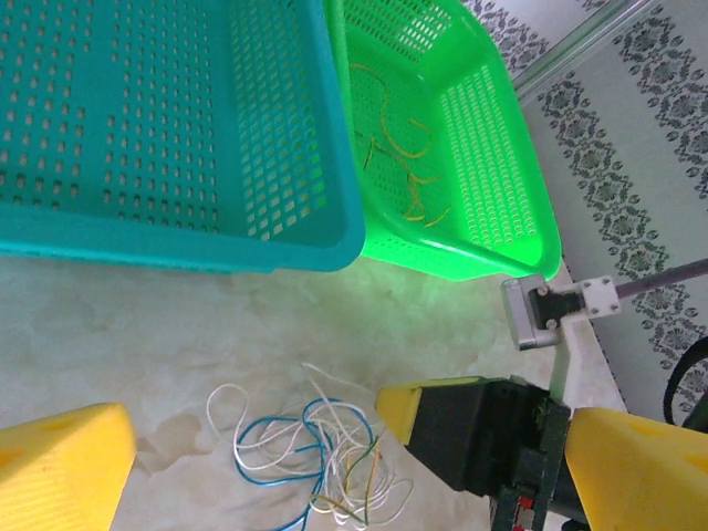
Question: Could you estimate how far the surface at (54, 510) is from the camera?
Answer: 71 mm

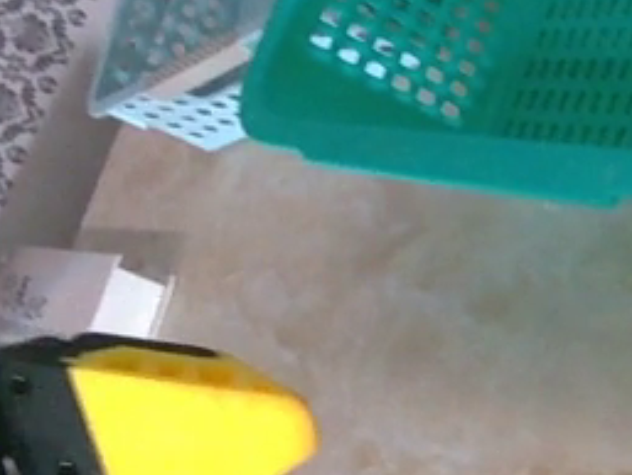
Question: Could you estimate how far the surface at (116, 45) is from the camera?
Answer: 592 mm

